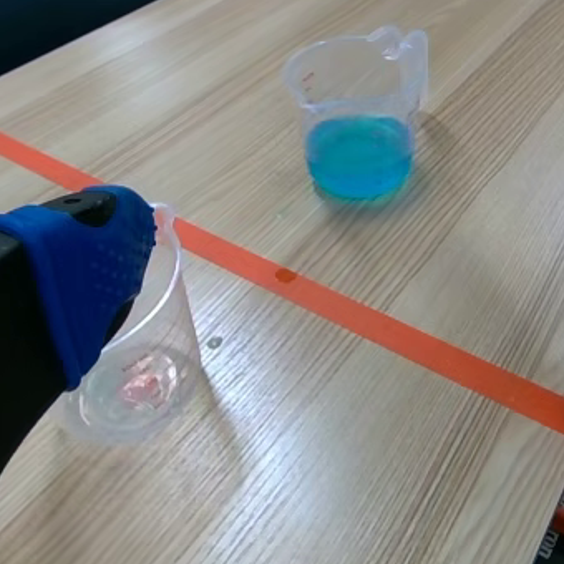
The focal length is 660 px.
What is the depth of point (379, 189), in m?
0.45
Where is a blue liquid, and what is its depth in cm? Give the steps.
Position in the image: (360, 156)
Edges: (307, 157), (412, 157)
Size in the image = 412 - 307 = 105 px
True size ≈ 7.1 cm
Depth = focal length · true size / size in the image = 660 · 7.1 / 105 = 44.6 cm
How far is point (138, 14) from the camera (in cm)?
73.4
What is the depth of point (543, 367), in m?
0.34
